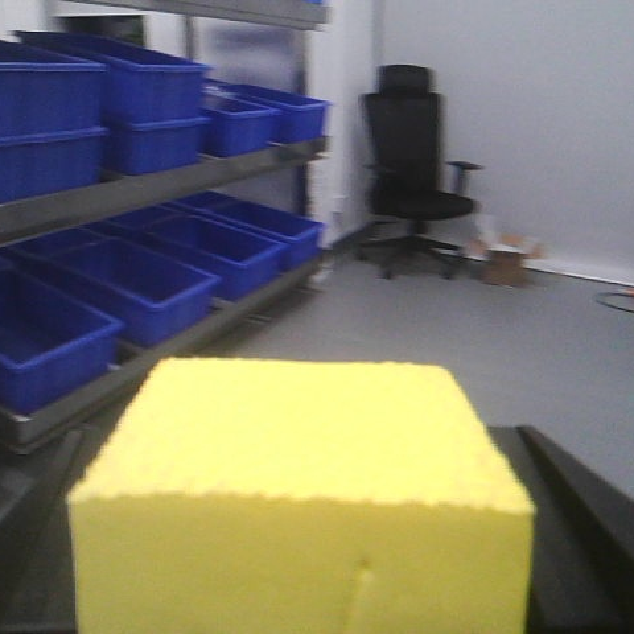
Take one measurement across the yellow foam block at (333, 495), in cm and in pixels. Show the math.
Actual size: about 5.2 cm
Opposite edges: (68, 495), (528, 495)
Size in pixels = 528 - 68 = 460 px
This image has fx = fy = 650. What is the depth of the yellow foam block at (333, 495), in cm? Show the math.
Distance from the camera = focal length * actual size / size in pixels = 650 * 5.2 / 460 = 7.3 cm
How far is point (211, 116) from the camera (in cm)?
224.0
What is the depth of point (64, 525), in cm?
9.2
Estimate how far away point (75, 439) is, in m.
0.127
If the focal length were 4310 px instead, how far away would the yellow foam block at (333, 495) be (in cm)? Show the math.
Distance from the camera = focal length * actual size / size in pixels = 4310 * 5.2 / 460 = 48.7 cm
